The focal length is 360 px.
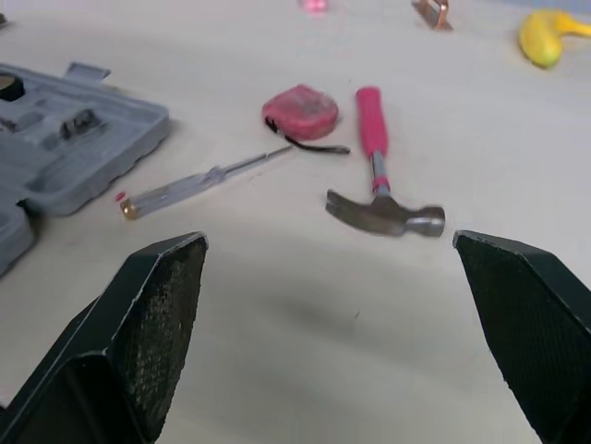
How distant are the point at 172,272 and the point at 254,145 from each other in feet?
0.716

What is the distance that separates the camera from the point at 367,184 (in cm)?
25.7

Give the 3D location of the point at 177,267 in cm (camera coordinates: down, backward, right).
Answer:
(1.0, -8.1, -2.6)

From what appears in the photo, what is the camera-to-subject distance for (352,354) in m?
0.169

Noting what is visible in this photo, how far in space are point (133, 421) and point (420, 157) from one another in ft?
0.863

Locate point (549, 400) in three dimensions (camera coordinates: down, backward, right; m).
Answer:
(0.032, -0.065, 0.046)

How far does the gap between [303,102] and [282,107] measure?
0.020 meters

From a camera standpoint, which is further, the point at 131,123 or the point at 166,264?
the point at 131,123

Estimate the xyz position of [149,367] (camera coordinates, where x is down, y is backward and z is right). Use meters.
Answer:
(0.026, -0.065, -0.027)

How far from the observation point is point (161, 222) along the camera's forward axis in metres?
0.226

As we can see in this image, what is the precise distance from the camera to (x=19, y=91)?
0.311 meters

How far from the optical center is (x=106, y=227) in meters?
0.221

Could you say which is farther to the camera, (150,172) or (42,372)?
(150,172)

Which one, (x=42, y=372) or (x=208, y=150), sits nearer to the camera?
(x=42, y=372)

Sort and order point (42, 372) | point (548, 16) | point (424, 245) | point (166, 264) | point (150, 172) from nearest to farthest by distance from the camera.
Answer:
point (42, 372), point (166, 264), point (424, 245), point (150, 172), point (548, 16)

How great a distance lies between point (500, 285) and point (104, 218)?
22.0 centimetres

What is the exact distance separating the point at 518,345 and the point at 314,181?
0.636 feet

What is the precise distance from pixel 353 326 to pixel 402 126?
19.4 cm

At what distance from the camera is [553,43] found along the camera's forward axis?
390mm

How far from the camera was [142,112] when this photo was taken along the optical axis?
29.0 cm

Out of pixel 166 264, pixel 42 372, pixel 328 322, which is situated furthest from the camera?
pixel 328 322

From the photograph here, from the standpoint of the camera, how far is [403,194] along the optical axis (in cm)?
24.9

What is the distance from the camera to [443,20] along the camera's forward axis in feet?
1.554
